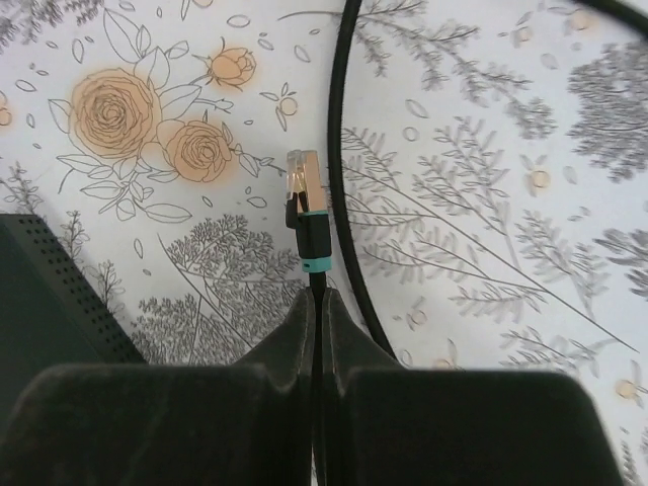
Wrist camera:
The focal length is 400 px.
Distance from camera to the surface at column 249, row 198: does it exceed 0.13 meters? yes
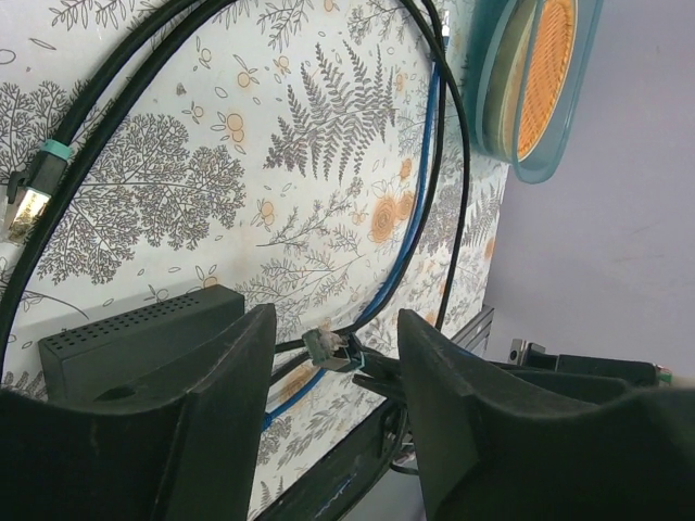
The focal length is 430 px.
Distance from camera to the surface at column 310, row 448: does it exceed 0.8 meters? no
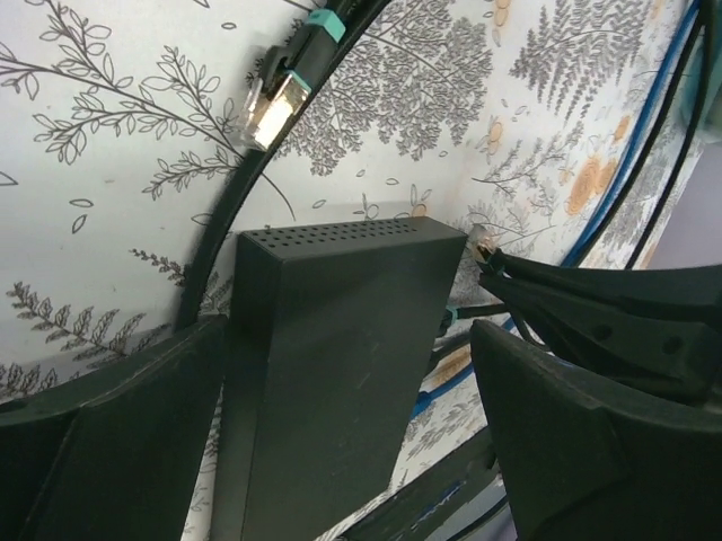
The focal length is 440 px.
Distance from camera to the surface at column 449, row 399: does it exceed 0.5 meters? no
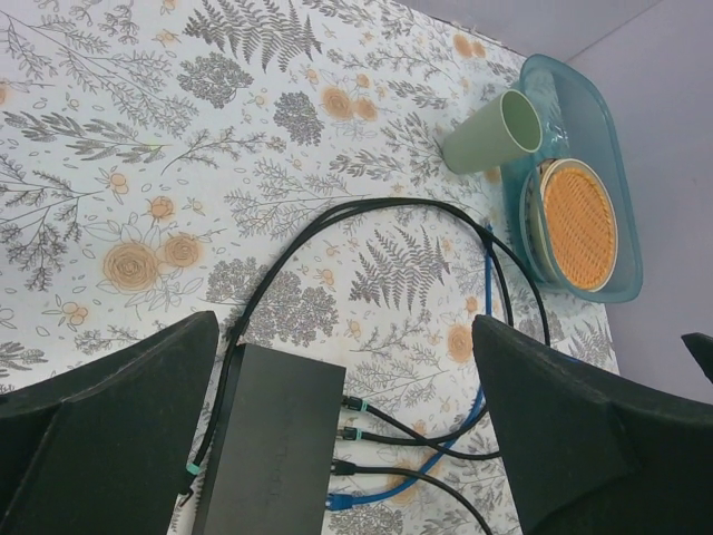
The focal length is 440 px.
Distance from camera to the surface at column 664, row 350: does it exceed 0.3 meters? yes
